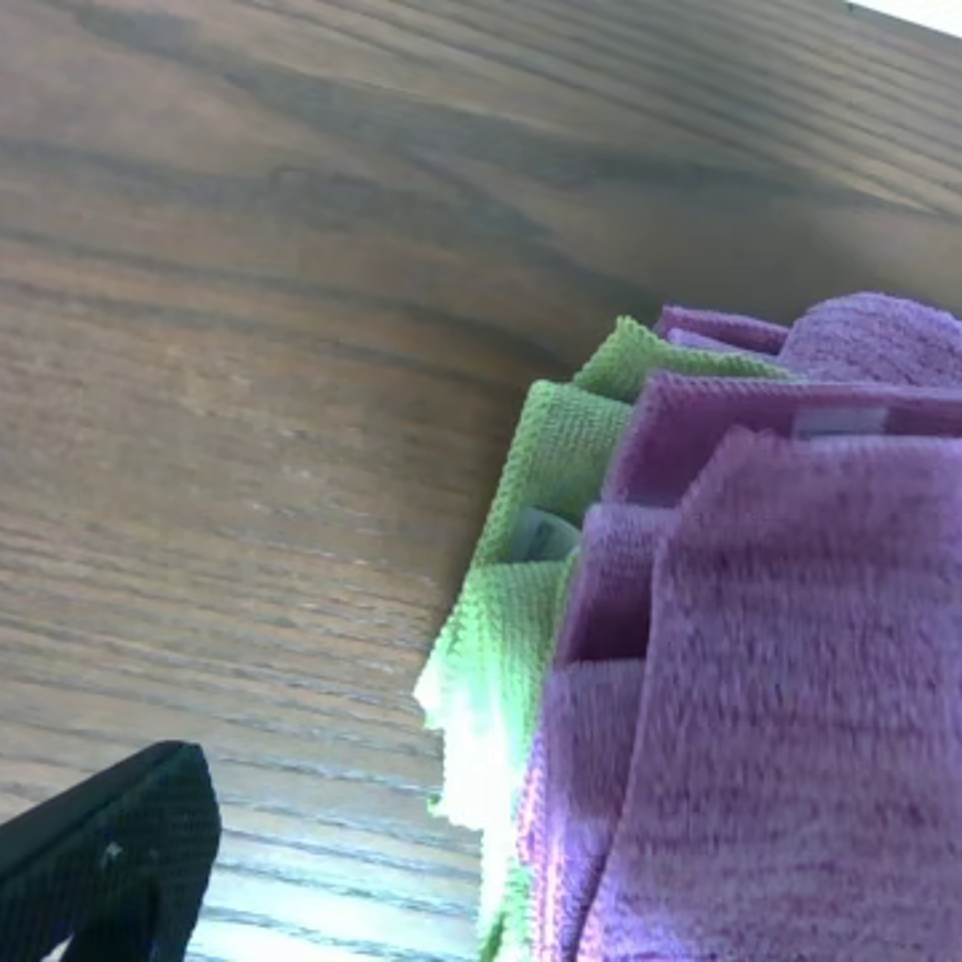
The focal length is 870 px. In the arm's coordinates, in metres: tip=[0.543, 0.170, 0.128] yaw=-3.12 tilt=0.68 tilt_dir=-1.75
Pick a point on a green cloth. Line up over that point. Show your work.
Green cloth: pixel (479, 682)
Spot straight below the gripper: (544, 743)
Error right in the picture ≈ -0.011 m
Error up in the picture ≈ 0.009 m
Picture right, in the arm's axes = (cos(yaw), sin(yaw)) = (cos(-3.12), sin(-3.12)) = (-1.000, -0.022)
Picture up, in the arm's axes = (-sin(yaw), cos(yaw)) = (0.022, -1.000)
Move = error right · picture right + error up · picture up = -0.011 · (-1.000, -0.022) + 0.009 · (0.022, -1.000) = (0.011, -0.009) m
Goal = tip + move = (0.543, 0.170) + (0.011, -0.009) = (0.554, 0.161) m
Length of the move = √(0.011² + (-0.009)²) = 0.014 m
Already lined up (within 0.02 m)? 0.014 < 0.02, so yes
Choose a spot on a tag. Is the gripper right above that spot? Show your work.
Tag: pixel (546, 535)
Spot straight below the gripper: (544, 743)
Error right in the picture ≈ 0.002 m
Error up in the picture ≈ 0.040 m
Picture right, in the arm's axes = (cos(yaw), sin(yaw)) = (cos(-3.12), sin(-3.12)) = (-1.000, -0.022)
Picture up, in the arm's axes = (-sin(yaw), cos(yaw)) = (0.022, -1.000)
Move = error right · picture right + error up · picture up = 0.002 · (-1.000, -0.022) + 0.040 · (0.022, -1.000) = (-0.001, -0.040) m
Goal = tip + move = (0.543, 0.170) + (-0.001, -0.040) = (0.542, 0.130) m
Length of the move = √((-0.001)² + (-0.040)²) = 0.040 m
Lined up (within 0.02 m)? 0.040 ≥ 0.02, so no
